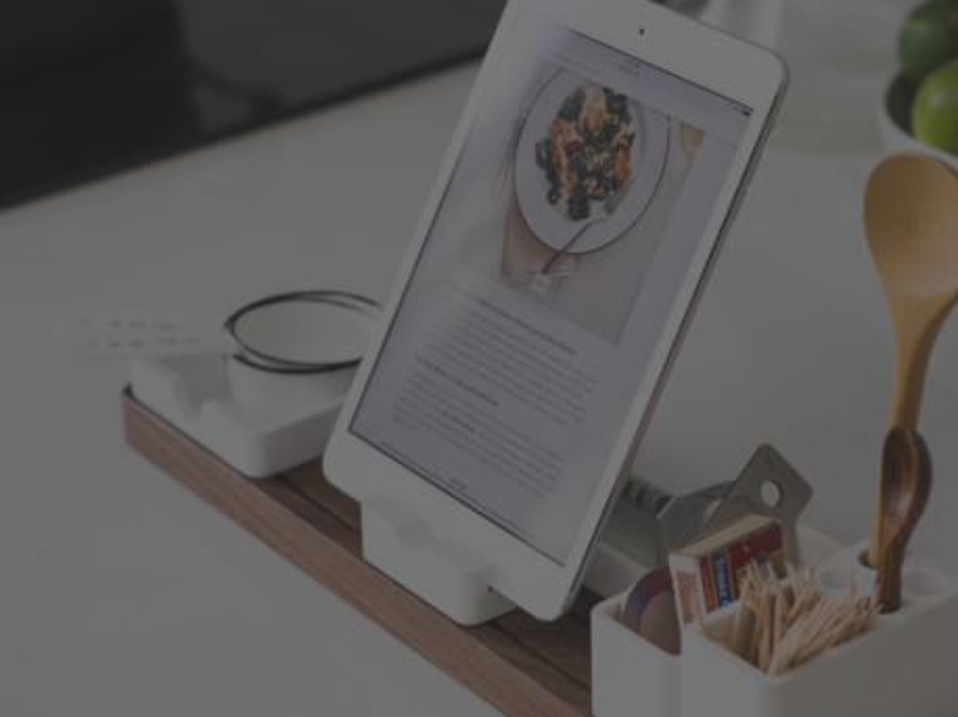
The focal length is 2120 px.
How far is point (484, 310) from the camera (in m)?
0.814
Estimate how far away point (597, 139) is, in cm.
78.9
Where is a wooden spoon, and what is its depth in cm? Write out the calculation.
Location: (917, 268)
Edges: (879, 565), (925, 155)
Size in pixels = √((925 − 879)² + (565 − 155)²) = 413 px
Real size ≈ 14.0 cm
Depth = focal length × real size / size in pixels = 2120 × 14.0 / 413 = 71.9 cm
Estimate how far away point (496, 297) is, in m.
0.810
